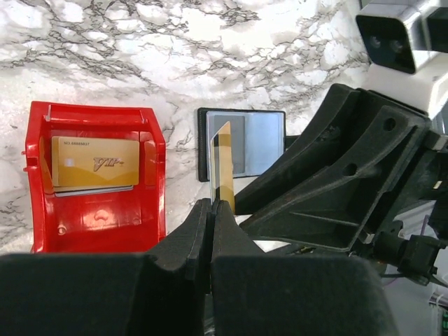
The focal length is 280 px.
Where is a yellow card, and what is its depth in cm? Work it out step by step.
Pixel: (85, 162)
Edges: (95, 138), (95, 187)
Apparent size = 187 - 138 = 49 px
Physical size ≈ 5.7 cm
Depth = focal length · physical size / apparent size = 280 · 5.7 / 49 = 32.6 cm
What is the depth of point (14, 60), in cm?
28.1
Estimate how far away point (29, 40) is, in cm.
28.6
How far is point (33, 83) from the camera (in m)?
0.29
